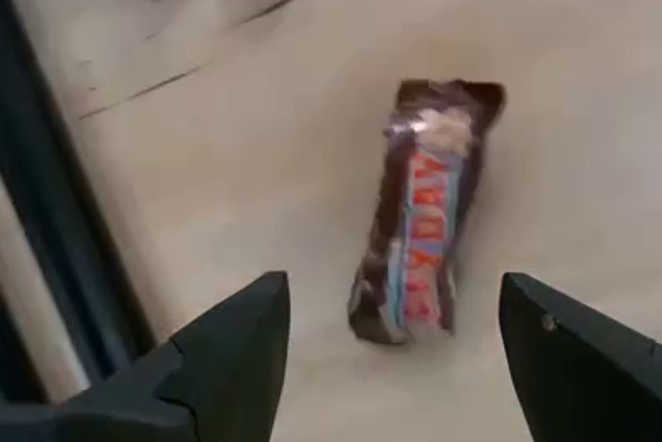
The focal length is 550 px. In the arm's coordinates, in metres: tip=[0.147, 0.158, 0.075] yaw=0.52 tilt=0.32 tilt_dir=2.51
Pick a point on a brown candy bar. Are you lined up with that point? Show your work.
Brown candy bar: pixel (420, 212)
Going straight down, the gripper lands at: (411, 257)
Error right in the picture ≈ 0.003 m
Error up in the picture ≈ 0.013 m
Picture right, in the arm's axes = (cos(yaw), sin(yaw)) = (cos(0.52), sin(0.52)) = (0.868, 0.497)
Picture up, in the arm's axes = (-sin(yaw), cos(yaw)) = (-0.497, 0.868)
Move = error right × picture right + error up × picture up = 0.003 × (0.868, 0.497) + 0.013 × (-0.497, 0.868) = (-0.004, 0.013) m
New position = tip + move = (0.147, 0.158) + (-0.004, 0.013) = (0.143, 0.171) m
Distance to move = √((-0.004)² + 0.013²) = 0.014 m
Lined up (within 0.02 m)? 0.014 < 0.02, so yes
